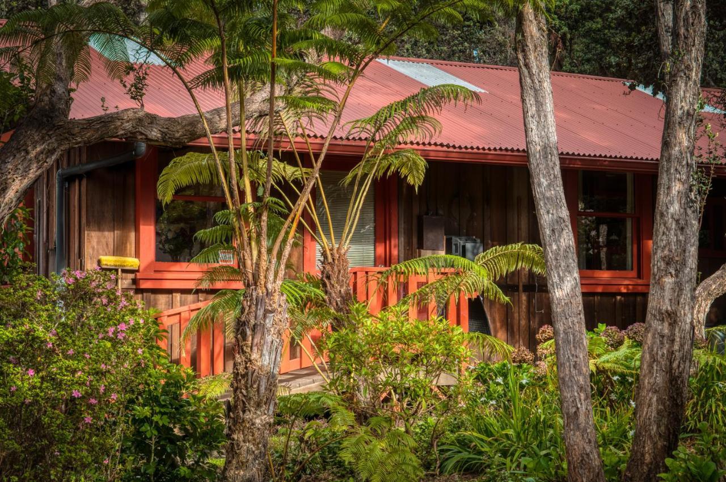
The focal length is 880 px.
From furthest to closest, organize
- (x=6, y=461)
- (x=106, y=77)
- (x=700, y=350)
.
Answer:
(x=106, y=77)
(x=700, y=350)
(x=6, y=461)

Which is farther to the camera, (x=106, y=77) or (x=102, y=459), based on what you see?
(x=106, y=77)

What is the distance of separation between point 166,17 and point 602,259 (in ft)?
27.4

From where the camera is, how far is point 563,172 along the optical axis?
12.4m

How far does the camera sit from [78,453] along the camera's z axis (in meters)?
5.13

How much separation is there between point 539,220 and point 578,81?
33.5 feet

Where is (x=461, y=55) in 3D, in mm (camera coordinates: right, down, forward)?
(2609, -4910, 23234)

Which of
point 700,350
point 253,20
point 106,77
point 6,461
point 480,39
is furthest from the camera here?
point 480,39

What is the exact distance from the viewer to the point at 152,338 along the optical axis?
633cm

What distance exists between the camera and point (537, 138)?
6.19 metres

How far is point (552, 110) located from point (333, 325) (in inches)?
124

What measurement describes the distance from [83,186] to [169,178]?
173 cm

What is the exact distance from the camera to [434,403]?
6.95 meters

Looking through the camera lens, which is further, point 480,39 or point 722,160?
point 480,39

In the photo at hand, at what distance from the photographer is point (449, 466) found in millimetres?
6895

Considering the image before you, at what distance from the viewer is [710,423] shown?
713 cm

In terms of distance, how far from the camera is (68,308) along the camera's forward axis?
17.9 feet

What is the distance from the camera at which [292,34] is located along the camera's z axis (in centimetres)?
682

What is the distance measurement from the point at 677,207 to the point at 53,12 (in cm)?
495

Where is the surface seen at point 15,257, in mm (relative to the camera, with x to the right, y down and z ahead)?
(-3246, 151, 8188)

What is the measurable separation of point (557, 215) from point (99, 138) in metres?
3.90

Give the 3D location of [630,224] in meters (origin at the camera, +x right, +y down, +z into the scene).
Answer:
(4.05, -0.25, 13.26)

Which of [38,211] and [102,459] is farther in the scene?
[38,211]
